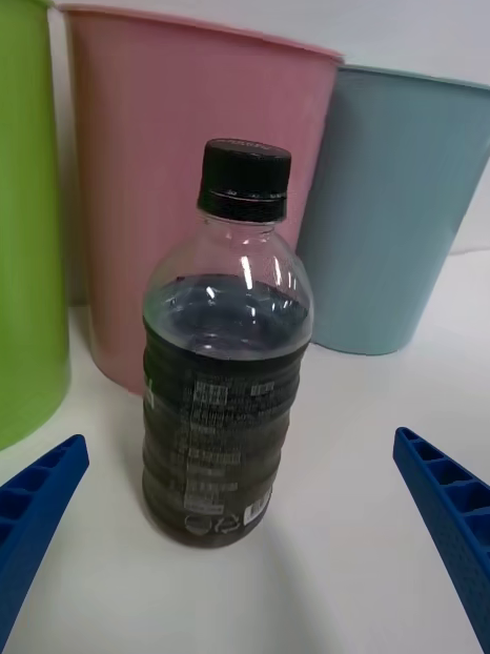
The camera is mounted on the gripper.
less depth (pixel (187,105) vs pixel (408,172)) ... Pixel (187,105).
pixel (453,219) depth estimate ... 0.33 metres.
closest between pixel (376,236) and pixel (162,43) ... Pixel (162,43).
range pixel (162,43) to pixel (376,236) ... 0.21 metres.
